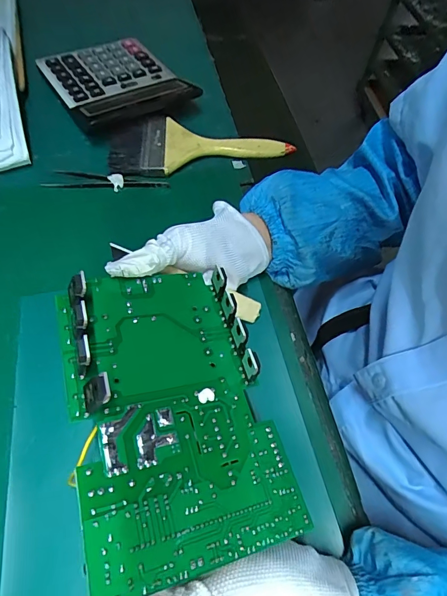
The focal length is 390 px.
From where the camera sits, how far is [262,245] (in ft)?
1.147

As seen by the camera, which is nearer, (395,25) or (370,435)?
(370,435)

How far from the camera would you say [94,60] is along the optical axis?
0.509 metres

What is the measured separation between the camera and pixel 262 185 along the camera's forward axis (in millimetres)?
373

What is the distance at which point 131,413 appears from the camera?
0.221 m

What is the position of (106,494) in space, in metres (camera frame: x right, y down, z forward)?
(-0.057, 0.097, 0.193)

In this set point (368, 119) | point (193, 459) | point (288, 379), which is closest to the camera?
point (193, 459)

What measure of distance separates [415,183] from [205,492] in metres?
0.307

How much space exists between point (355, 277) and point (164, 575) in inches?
13.57

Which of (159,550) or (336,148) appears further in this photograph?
(336,148)

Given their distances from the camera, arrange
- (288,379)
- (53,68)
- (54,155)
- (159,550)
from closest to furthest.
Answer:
(159,550) → (288,379) → (54,155) → (53,68)

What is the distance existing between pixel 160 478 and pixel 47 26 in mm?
916

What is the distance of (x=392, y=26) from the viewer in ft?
4.997

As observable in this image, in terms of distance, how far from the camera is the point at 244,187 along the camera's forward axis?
0.443 meters

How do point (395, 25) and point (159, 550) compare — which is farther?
point (395, 25)

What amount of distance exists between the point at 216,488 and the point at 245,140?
0.373 metres

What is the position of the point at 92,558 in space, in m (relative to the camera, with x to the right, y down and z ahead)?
(-0.059, 0.117, 0.177)

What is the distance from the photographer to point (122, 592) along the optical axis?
6.80 inches

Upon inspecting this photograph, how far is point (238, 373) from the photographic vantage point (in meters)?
0.258

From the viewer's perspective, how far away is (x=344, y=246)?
36.6 cm

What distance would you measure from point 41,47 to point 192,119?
2.013 feet

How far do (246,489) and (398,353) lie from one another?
15.2 centimetres

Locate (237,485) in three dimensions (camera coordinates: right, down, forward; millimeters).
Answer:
(8, 103, 216)
